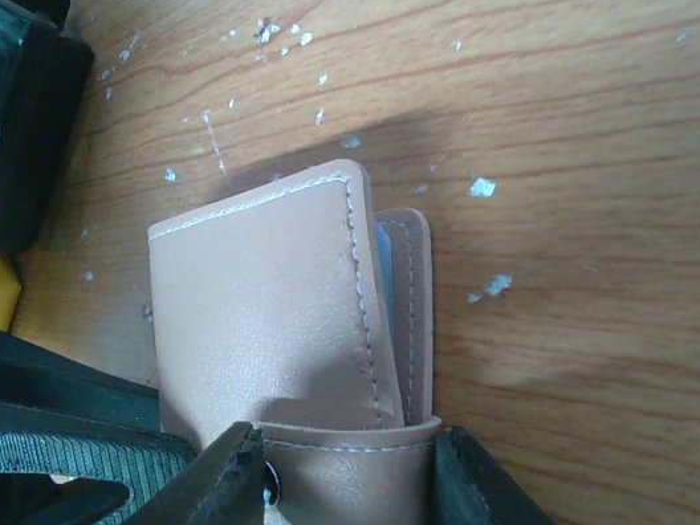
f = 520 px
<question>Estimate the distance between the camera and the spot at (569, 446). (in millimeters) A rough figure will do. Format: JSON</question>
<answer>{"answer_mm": 83}</answer>
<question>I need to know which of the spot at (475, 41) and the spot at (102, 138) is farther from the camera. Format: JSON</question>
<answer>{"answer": "spot at (102, 138)"}</answer>
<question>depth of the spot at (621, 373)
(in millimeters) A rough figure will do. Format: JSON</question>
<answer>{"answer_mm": 79}</answer>
